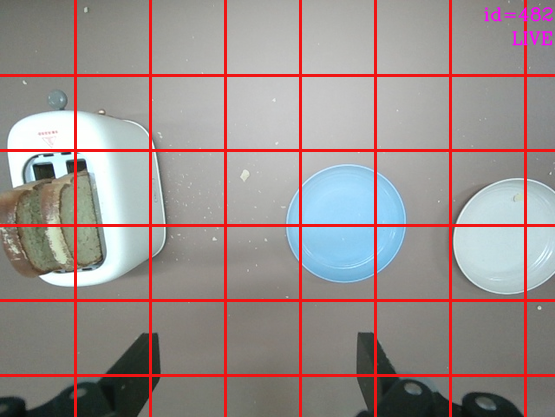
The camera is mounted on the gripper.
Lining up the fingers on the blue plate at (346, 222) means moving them 12.3 cm right and 0.8 cm up.
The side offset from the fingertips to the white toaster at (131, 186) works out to 19.1 cm left.
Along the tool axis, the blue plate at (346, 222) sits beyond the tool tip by 41.4 cm.
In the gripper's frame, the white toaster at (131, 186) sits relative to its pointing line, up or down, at 7.2 cm up.
